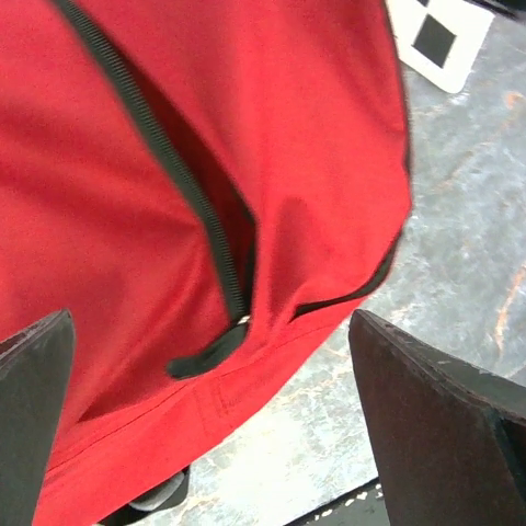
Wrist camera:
As pictured, are the gripper fingers to the right or the left of the bag @ column 122, row 161?
A: left B: right
=> B
From the camera's view, is the black-and-white chequered board @ column 441, row 26 positioned to the right of the gripper?
A: No B: Yes
=> B
vertically in the picture, does the bag @ column 122, row 161 go down or up to reach the black-and-white chequered board @ column 441, row 26?
A: up B: down
=> A
depth relative to the camera, the black-and-white chequered board @ column 441, row 26 vs the bag @ column 122, row 161: farther or closer?
A: farther B: closer
=> A
